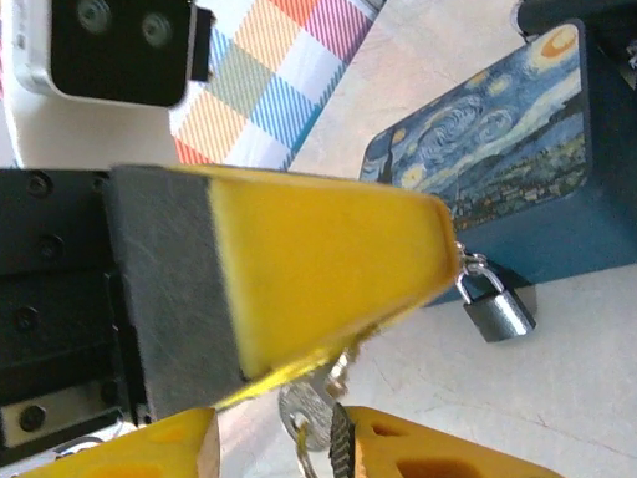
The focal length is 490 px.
If horizontal pixel positions are counted from the image's left edge, is the padlock's value smaller or larger than the gripper's? larger
After flipping this image so top swaps with bottom, is the padlock on the left or right? right
Would rotating the camera to the right push the blue swirl-painted box at [533, 151] further from the centre of view? no
Facing the lens head-on, would the blue swirl-painted box at [533, 151] be off to your left or right? left
